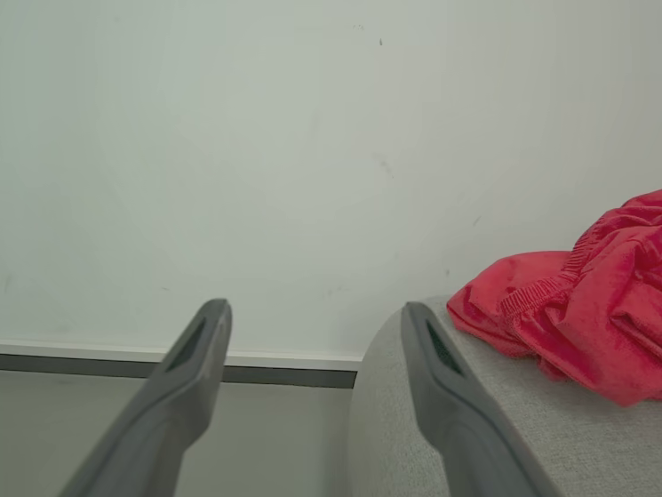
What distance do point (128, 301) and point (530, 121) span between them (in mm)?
712

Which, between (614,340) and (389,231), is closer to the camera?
(614,340)

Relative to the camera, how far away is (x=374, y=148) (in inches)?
26.10

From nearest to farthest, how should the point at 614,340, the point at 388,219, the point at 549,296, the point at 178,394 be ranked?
the point at 178,394, the point at 614,340, the point at 549,296, the point at 388,219

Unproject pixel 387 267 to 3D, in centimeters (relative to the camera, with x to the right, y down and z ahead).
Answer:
(9.5, 3.2, 73.7)

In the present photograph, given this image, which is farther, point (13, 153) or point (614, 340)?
point (13, 153)

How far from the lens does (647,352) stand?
0.920ft

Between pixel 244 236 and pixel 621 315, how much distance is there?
54.8cm

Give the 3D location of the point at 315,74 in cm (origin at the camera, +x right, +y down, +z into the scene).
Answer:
(-2.3, -24.0, 62.6)

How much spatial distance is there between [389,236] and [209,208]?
0.959ft

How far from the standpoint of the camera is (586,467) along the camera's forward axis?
26.1 cm

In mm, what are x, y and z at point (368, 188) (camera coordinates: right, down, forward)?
(57, -92, 686)

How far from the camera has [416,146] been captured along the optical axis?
0.663 metres

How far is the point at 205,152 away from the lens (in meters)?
0.663

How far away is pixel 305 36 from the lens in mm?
609

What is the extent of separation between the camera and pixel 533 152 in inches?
26.24

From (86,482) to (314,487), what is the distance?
65.3cm

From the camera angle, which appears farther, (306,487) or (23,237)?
(23,237)

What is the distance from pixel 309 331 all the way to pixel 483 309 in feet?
1.494

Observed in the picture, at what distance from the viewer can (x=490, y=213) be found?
702mm

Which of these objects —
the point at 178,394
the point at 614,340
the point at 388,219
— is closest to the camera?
the point at 178,394

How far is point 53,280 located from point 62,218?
0.122 m

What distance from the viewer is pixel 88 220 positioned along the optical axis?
700 millimetres
